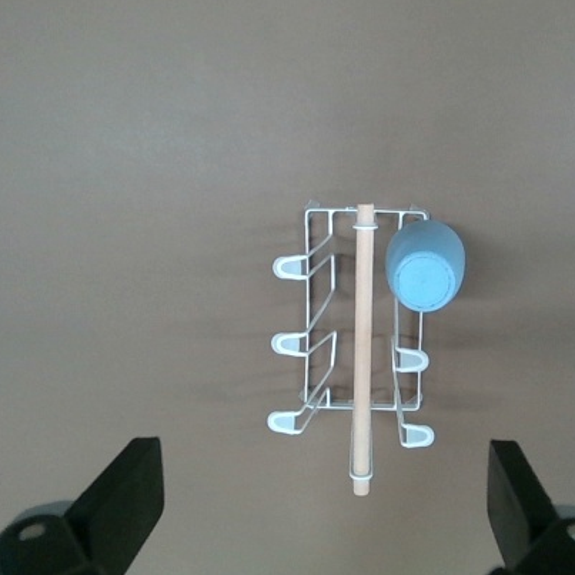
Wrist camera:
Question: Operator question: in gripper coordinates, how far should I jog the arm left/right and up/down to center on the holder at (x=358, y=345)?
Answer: 0.009 m right / 0.031 m down

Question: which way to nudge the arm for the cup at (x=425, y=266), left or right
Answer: right

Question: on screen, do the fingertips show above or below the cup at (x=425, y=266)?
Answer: below

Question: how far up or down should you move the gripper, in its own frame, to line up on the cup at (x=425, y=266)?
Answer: 0.035 m up

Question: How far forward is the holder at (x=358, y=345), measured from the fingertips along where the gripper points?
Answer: 0.290 m

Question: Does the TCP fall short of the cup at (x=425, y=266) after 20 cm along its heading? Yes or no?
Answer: yes

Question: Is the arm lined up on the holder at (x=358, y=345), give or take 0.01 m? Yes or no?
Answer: no

